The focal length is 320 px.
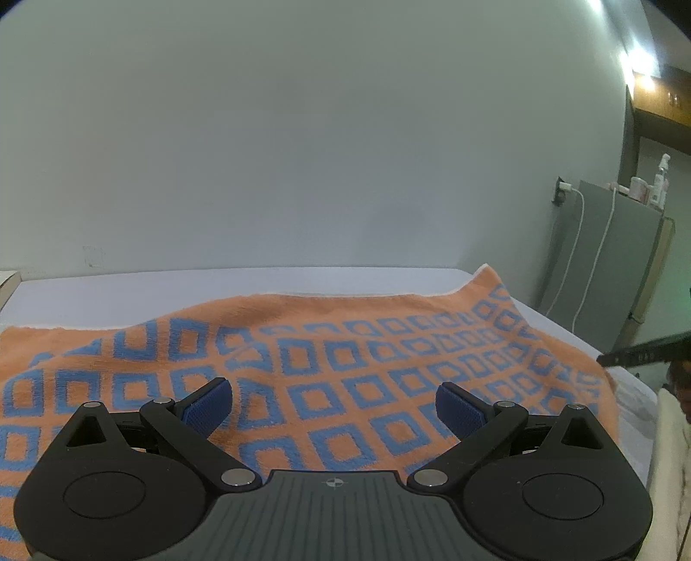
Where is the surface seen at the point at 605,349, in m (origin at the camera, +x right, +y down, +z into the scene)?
(0.845, 0.101, 0.748)

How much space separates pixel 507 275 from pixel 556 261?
0.902 ft

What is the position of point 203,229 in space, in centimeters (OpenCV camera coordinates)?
(-16.2, -10.8, 36.6)

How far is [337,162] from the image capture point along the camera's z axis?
417mm

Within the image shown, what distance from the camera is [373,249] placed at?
51.8cm

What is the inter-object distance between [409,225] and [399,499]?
20.97 inches

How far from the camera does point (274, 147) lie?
363mm

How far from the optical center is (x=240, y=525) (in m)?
0.047

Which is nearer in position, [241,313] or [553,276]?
[241,313]

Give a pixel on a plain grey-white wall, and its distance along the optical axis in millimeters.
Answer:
[302, 151], 384 millimeters

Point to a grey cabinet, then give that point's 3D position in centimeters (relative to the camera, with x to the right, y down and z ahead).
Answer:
[605,259], at (81.8, -17.6, 71.5)

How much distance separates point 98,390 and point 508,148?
2.635 feet

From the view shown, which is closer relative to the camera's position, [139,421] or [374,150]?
[139,421]

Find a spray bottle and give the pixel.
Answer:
(660, 179)

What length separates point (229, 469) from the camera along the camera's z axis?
0.211 ft

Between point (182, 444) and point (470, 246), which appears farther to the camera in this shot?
point (470, 246)

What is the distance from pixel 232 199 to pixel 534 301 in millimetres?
1025

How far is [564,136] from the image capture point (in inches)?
26.41

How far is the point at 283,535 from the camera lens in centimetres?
4.6

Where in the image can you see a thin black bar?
(639, 351)

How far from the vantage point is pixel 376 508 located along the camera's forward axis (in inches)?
2.09

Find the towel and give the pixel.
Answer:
(346, 366)
